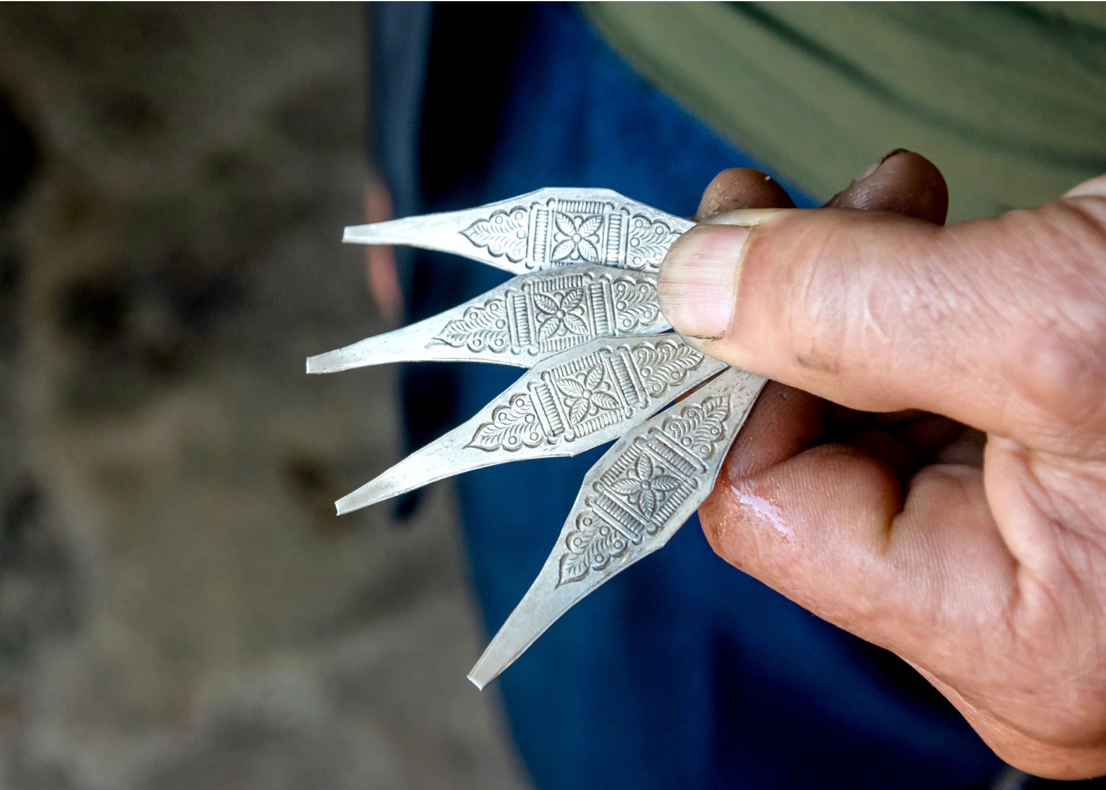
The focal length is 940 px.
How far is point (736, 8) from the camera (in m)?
0.156
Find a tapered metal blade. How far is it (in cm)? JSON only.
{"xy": [554, 409], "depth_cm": 12.7}
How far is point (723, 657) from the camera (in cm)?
16.5
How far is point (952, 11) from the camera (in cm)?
13.7
